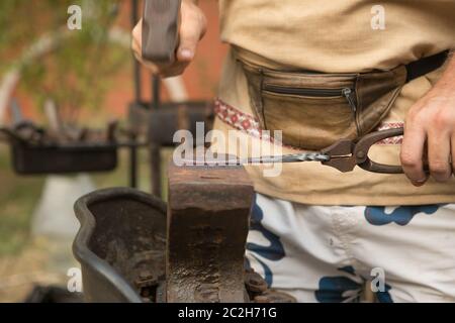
From the lens, the zipper on pouch is about one hundred sixty-one centimetres away.
From the lens, the metal tool tray is about three hundred forty-six centimetres away.
From the lens, point column 200, row 187 is about one hundred thirty-one centimetres away.
